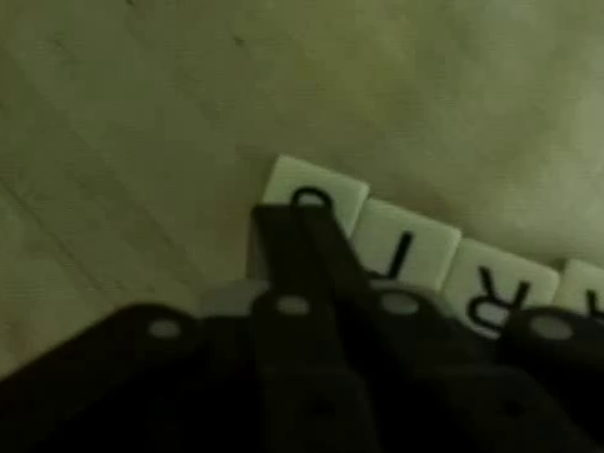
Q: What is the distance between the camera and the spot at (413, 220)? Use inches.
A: 7.2
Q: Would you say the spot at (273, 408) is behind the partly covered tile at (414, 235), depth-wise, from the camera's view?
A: No
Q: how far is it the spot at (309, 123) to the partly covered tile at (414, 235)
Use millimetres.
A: 30
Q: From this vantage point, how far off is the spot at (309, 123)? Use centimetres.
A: 18.7
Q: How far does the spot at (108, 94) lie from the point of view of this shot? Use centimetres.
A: 19.1
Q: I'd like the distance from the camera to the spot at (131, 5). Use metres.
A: 0.187
